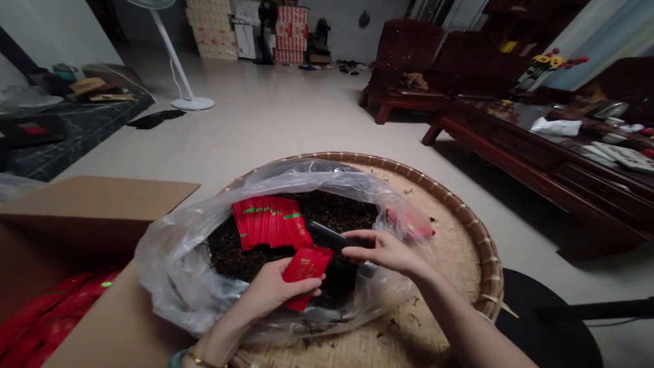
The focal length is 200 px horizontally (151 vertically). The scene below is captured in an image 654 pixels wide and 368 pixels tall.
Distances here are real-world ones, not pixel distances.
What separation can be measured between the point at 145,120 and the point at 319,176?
1842 millimetres

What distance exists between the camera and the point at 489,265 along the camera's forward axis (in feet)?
1.50

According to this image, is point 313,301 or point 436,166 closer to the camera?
point 313,301

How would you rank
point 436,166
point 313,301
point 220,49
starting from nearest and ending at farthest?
point 313,301 < point 436,166 < point 220,49

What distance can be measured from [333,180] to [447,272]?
0.38 meters

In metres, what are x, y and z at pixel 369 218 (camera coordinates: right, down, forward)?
(0.100, 0.103, 0.484)

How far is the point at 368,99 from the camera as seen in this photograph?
6.966ft

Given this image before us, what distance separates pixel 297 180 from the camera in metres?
0.42

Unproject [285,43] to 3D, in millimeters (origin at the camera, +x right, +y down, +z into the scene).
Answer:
(-825, -3687, 3600)

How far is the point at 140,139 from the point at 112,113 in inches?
15.24

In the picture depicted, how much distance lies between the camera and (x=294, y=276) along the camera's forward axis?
333 mm

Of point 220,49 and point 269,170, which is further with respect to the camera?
point 220,49

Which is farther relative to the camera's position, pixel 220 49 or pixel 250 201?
pixel 220 49

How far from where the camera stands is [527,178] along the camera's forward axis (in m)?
1.15

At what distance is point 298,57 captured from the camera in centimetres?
377.3

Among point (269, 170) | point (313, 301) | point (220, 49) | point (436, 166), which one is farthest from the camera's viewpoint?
point (220, 49)

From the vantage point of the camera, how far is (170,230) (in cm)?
39.2

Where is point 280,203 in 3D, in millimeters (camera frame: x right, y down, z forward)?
(-99, 53, 451)

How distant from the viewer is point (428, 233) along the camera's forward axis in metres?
0.45

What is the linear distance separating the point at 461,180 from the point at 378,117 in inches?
42.29

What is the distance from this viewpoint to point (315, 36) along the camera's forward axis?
3.93 m

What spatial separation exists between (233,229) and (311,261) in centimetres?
18.5

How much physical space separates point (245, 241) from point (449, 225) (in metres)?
0.52
